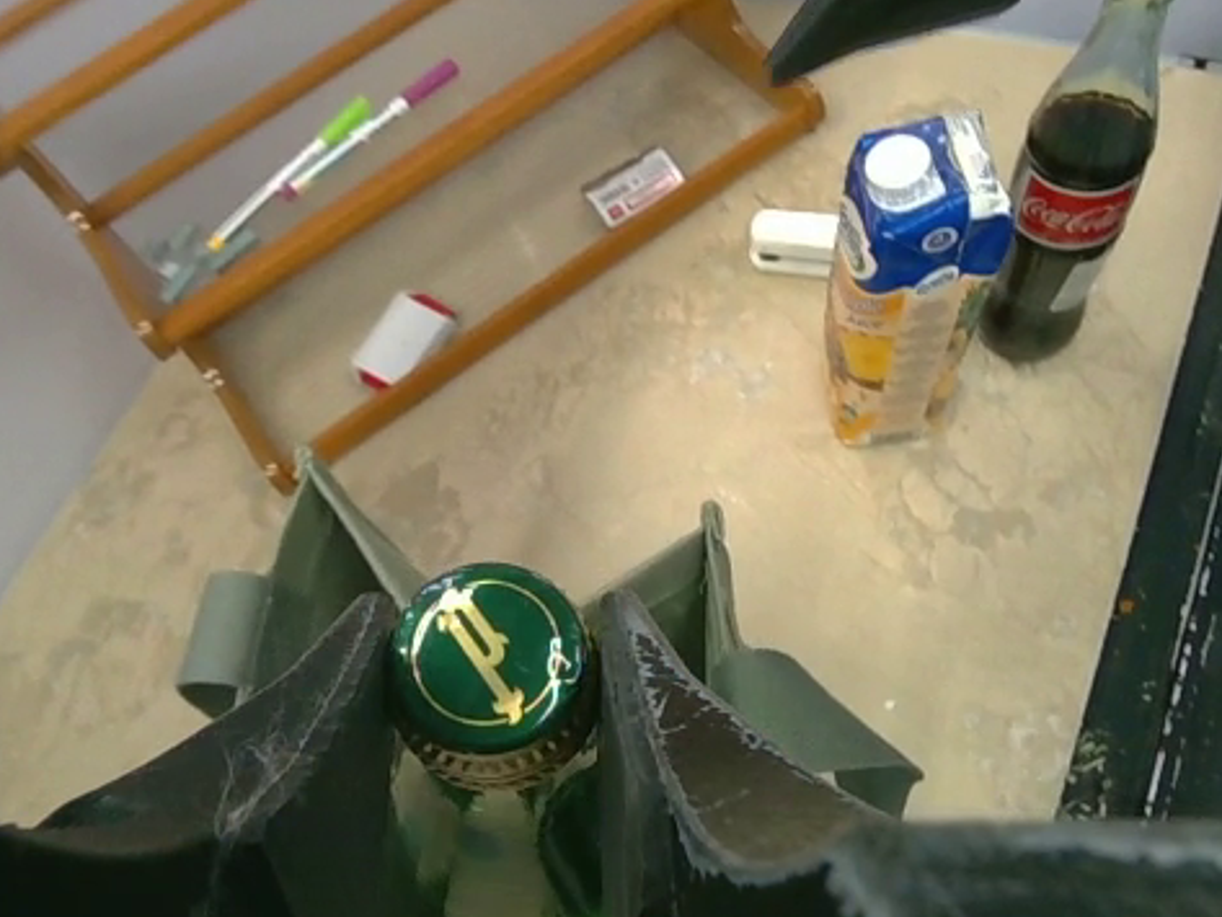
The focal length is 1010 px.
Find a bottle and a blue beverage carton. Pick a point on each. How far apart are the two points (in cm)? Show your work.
Bottle: pixel (1094, 127), depth ≈ 49.9 cm
Blue beverage carton: pixel (926, 220), depth ≈ 45.3 cm
Difference across the image ≈ 11.7 cm
Depth difference = 49.9 - 45.3 = 4.6 cm
Total distance = √(difference across the image² + depth difference²) = √(11.7² + 4.6²) = 12.6 cm
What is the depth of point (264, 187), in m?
0.657
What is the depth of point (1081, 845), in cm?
3.4
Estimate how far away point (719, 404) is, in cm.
68.9
